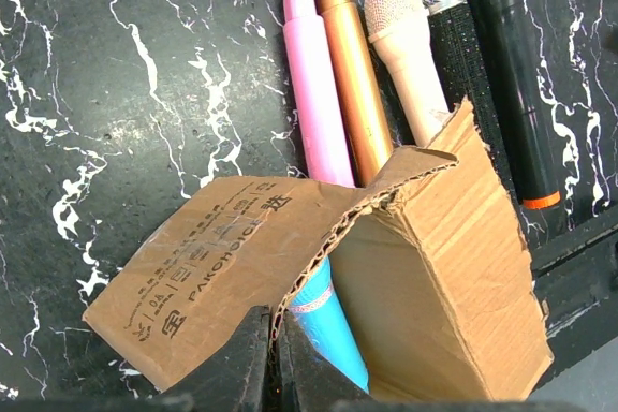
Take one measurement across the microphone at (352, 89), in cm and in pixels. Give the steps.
Real size ≈ 3.0 cm
Endpoints: (338, 93), (376, 84)
Size in the image = sqrt((376 - 338)^2 + (93 - 84)^2) = 39 px
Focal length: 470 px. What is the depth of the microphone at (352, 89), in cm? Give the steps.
Depth = focal length * real size / size in the image = 470 * 3.0 / 39 = 36.2 cm
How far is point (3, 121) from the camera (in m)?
0.313
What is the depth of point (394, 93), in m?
0.406
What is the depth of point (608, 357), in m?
0.544
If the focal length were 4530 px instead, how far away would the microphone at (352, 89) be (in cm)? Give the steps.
Depth = focal length * real size / size in the image = 4530 * 3.0 / 39 = 348.5 cm
